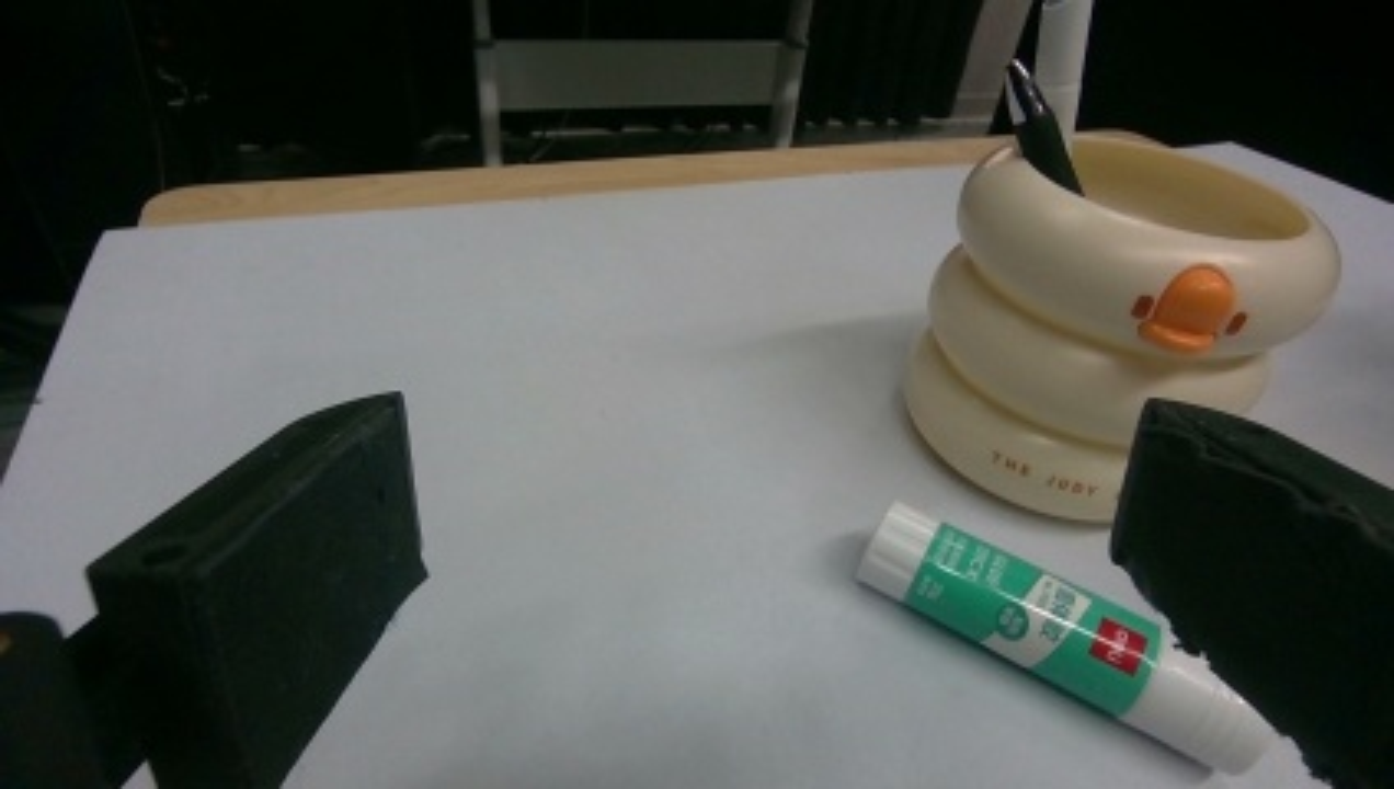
Input: Guess how far the white pen at (1063,37) is from the lens.
Output: about 19.7 cm
Input: The glue stick at (1066,632) — how wide is it in reality?
Output: about 2.5 cm
Input: how far is the black pen at (1033,119) from the glue stick at (1066,632) in real life
Output: about 14.1 cm
